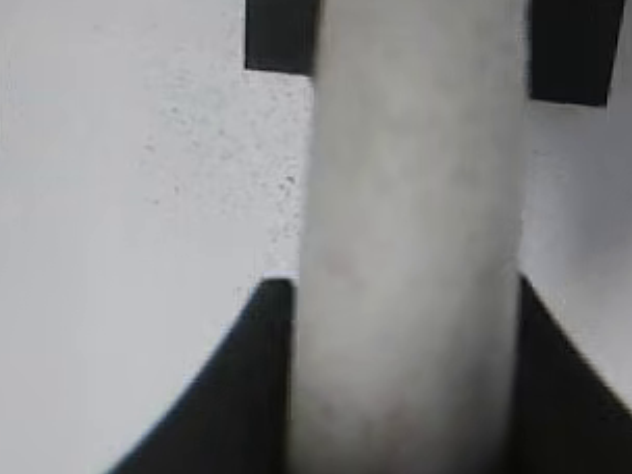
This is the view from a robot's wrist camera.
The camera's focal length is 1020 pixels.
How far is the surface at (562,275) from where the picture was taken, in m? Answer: 0.240 m
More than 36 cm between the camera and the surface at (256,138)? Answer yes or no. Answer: no
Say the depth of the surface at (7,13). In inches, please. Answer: 8.9 in
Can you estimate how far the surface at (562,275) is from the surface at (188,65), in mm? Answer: 100 mm
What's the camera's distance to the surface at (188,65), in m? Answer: 0.226 m
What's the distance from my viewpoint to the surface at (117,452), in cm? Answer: 28.4 cm
